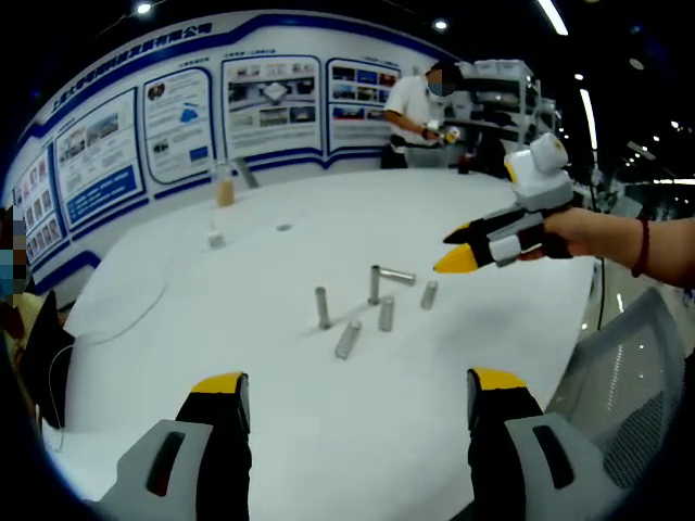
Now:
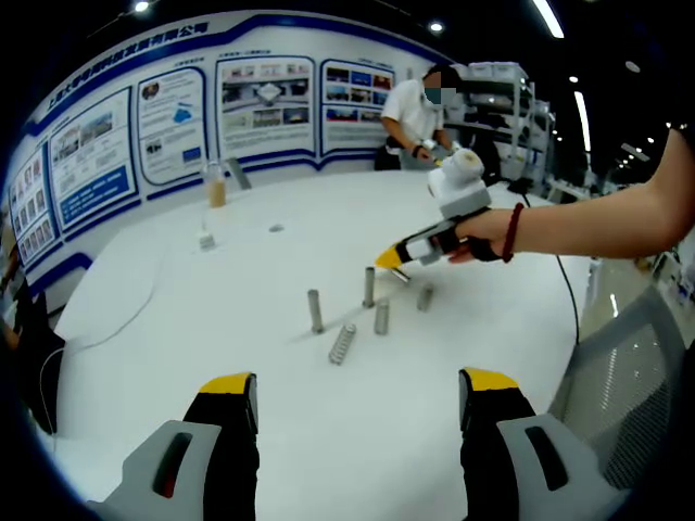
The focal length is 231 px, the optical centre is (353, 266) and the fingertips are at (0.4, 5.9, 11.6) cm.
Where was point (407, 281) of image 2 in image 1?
[412, 279]
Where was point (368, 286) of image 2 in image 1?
[373, 283]
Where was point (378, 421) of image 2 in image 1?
[382, 415]
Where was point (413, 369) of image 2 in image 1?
[417, 365]
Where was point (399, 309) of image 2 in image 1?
[403, 307]
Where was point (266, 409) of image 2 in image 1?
[262, 406]
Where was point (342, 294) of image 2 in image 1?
[348, 292]
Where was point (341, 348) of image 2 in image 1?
[347, 344]
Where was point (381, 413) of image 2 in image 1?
[385, 407]
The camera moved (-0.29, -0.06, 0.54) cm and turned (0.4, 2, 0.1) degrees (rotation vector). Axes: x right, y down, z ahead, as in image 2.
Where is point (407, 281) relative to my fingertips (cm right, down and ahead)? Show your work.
Match in image 1: (412, 279)
Lens distortion: small
With the camera's turn undone = (412, 279) rotated by (-0.4, -2, -0.1) degrees = (404, 280)
Shift in x = 404 - 407 = -3 px, too small to triangulate
Depth by eye ≈ 33.9 cm
Right of the camera ≈ 8.1 cm
Down from the camera ≈ 2.3 cm
Offset = (right, down, depth) - fingertips = (8.1, 2.3, 33.9) - (0.4, 5.9, 11.6) = (7.7, -3.6, 22.3) cm
Between the fingers? no
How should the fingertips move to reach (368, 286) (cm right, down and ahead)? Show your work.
Match in image 1: (373, 283)
Lens distortion: small
With the camera's turn undone = (373, 283) rotated by (-0.4, -2, -0.1) degrees = (365, 285)
Shift in x = 365 - 368 = -3 px, too small to triangulate
Depth by eye ≈ 28.7 cm
Right of the camera = (x - centre x) · depth / focal length = (368 - 353) · 28.7 / 231 = 1.9 cm
Down from the camera = (y - centre y) · depth / focal length = (286 - 266) · 28.7 / 231 = 2.5 cm
Offset = (right, down, depth) - fingertips = (1.9, 2.5, 28.7) - (0.4, 5.9, 11.6) = (1.5, -3.4, 17.1) cm
Between the fingers? no
